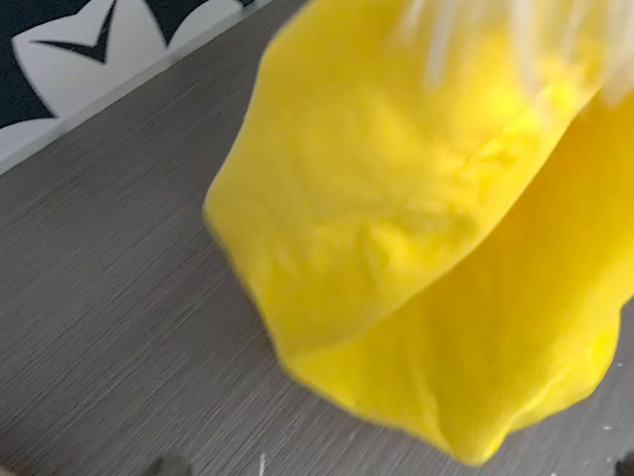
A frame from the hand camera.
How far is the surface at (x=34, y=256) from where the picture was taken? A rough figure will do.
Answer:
Estimated at 44 centimeters.
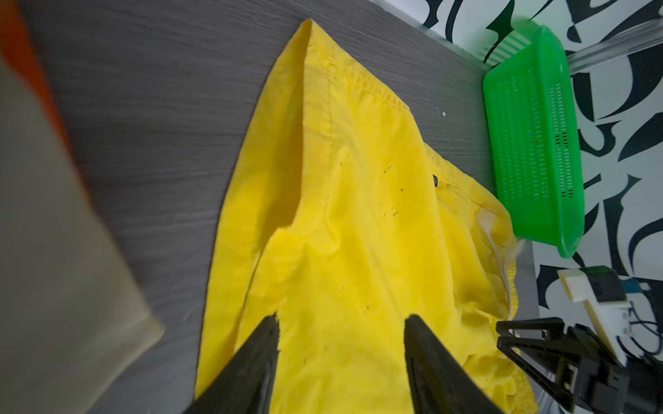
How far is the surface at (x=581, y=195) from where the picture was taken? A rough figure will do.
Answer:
Estimated at 52 centimeters.
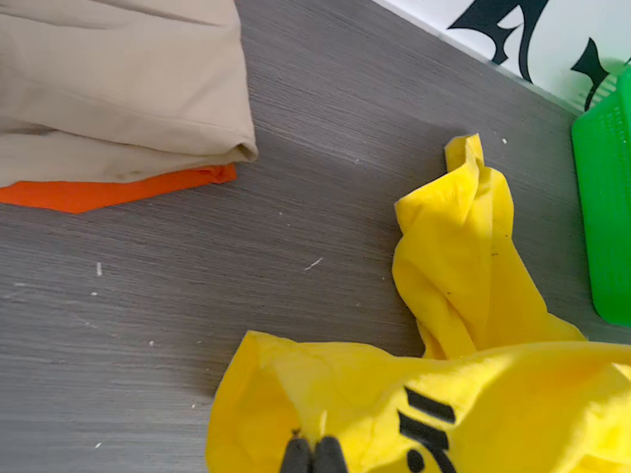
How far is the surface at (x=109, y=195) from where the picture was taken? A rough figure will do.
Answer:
Estimated at 31 centimeters.
